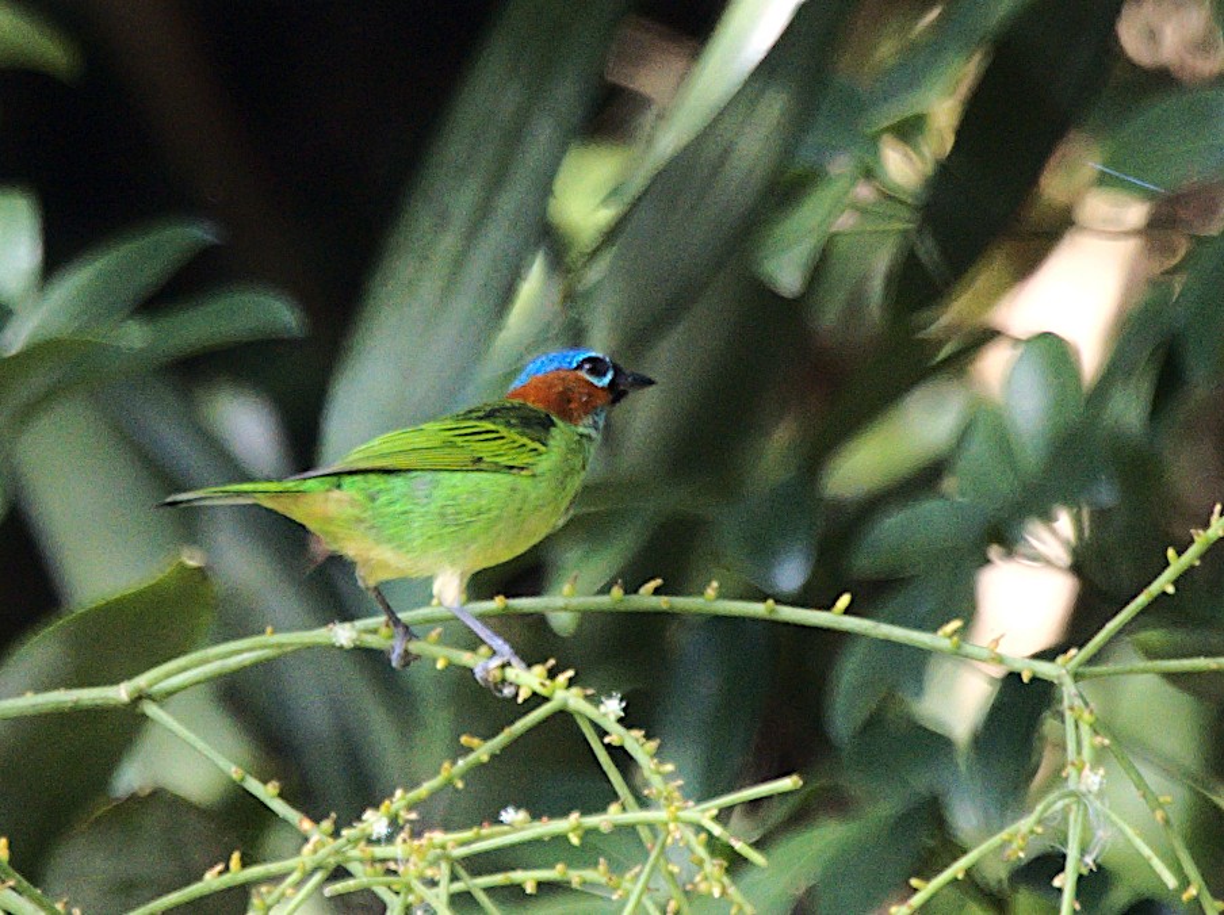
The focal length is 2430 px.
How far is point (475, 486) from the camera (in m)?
0.610
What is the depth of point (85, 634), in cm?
57.1
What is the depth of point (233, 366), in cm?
89.1
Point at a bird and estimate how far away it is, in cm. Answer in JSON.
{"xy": [455, 490], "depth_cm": 60.9}
